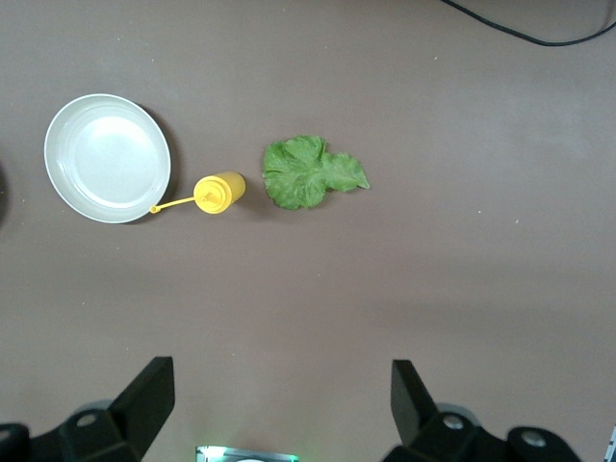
The distance from the camera to the point at (219, 373) is 676 mm.
The camera sees the point at (297, 204) at a depth of 603 mm.
The estimated distance from the point at (61, 248) to the point at (297, 204) is 416 mm.
Measured in 3D, the distance from the point at (283, 101) to the point at (350, 39) is 136 mm.
